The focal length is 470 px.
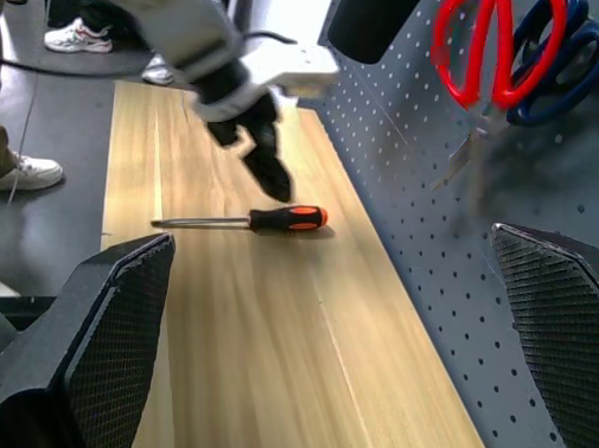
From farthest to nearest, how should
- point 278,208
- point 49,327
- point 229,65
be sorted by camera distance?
point 278,208
point 229,65
point 49,327

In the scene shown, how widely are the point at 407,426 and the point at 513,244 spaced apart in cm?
31.1

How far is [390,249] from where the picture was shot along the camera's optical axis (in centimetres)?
53.5

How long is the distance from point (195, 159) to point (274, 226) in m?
0.143

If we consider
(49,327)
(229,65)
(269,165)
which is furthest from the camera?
(269,165)

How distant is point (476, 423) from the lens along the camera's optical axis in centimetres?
40.6

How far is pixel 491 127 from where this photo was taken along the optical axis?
35.1cm

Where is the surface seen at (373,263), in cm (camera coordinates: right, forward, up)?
(7.7, 49.6, -4.2)

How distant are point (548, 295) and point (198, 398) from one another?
0.296 metres

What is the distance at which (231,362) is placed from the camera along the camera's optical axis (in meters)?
0.362

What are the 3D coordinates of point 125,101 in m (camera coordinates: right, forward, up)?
(-0.226, 0.596, 0.159)

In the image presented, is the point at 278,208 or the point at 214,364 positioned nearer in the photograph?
the point at 214,364

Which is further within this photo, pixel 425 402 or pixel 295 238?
pixel 295 238

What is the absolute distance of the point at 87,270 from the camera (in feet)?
0.247

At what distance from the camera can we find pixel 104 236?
0.414 metres

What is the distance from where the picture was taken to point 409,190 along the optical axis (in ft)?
1.660

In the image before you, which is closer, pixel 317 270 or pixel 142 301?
pixel 142 301

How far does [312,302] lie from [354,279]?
2.36 inches

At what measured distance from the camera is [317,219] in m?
0.487

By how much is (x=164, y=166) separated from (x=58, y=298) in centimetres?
46.9

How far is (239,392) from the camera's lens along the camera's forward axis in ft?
1.129

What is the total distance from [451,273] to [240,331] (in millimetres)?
203

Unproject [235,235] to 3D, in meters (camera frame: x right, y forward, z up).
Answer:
(-0.064, 0.469, -0.011)
